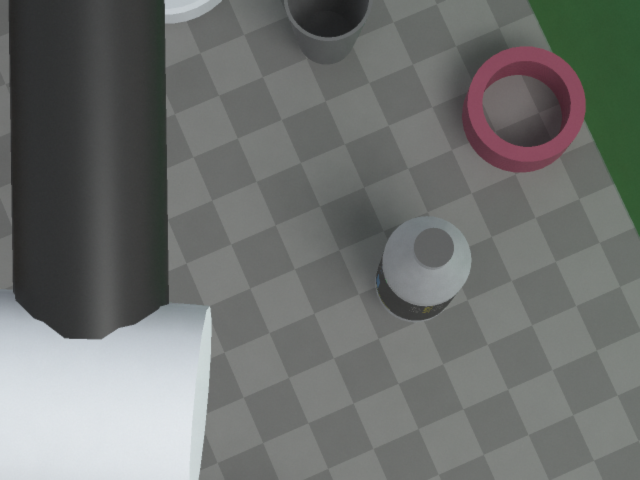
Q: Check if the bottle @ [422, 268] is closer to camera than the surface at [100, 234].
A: nope
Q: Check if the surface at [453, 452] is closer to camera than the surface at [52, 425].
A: nope
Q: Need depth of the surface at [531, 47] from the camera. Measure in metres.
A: I'd say 1.38 m.
